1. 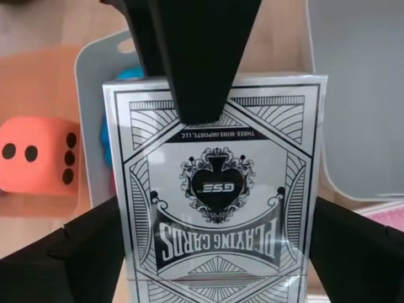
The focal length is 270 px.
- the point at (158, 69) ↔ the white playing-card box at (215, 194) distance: 6cm.
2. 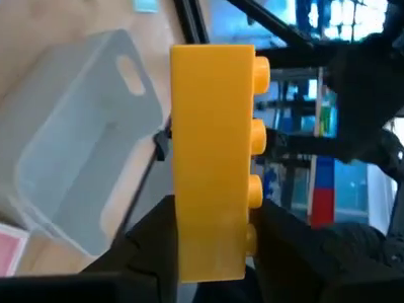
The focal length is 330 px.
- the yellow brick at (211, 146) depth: 8cm.
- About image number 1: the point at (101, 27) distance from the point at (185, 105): 35cm.
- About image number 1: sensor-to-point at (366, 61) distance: 28cm.
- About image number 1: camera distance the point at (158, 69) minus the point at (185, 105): 4cm.
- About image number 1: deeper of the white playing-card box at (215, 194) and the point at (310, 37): The point at (310, 37).
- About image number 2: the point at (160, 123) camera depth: 40cm.
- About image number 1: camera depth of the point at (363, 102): 28cm.
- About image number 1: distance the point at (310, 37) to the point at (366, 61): 10cm.
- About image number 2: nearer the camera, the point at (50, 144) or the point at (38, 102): The point at (38, 102).
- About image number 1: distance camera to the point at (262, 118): 8cm.
